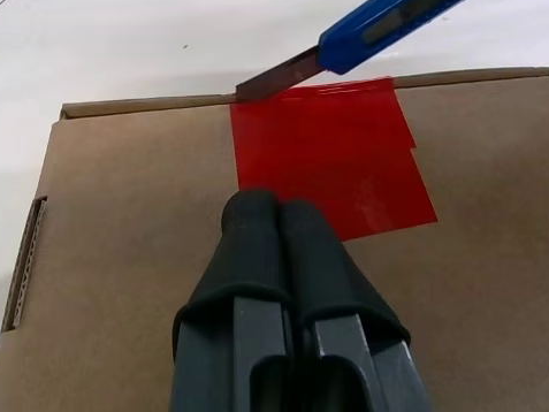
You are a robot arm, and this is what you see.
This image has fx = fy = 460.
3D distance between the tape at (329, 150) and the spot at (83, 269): 2.8 inches
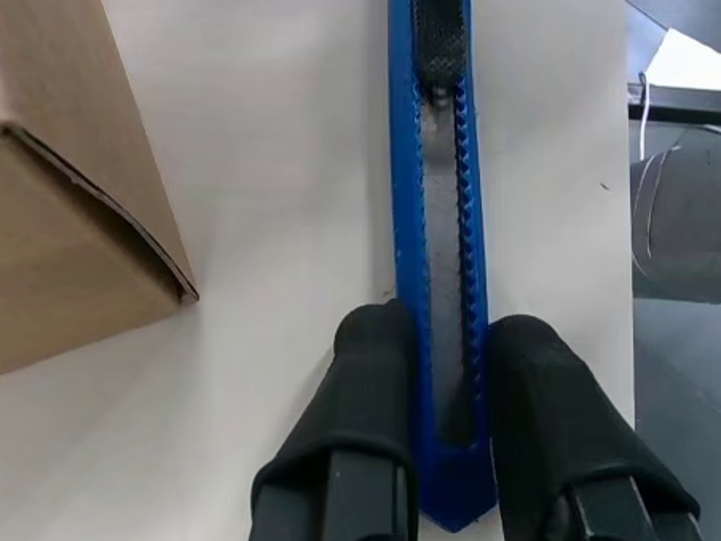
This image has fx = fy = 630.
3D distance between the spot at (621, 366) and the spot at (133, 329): 3.3 inches
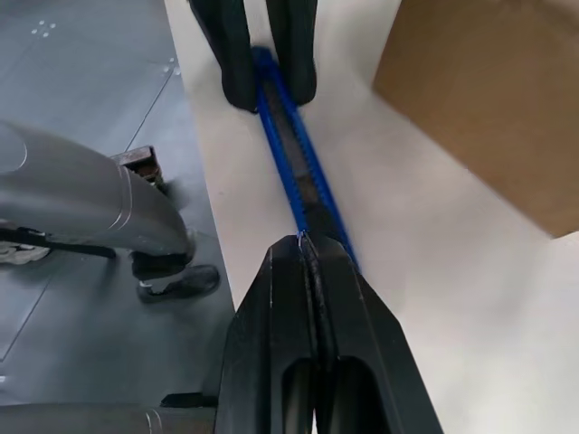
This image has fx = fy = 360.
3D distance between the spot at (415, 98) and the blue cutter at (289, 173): 2.3 inches
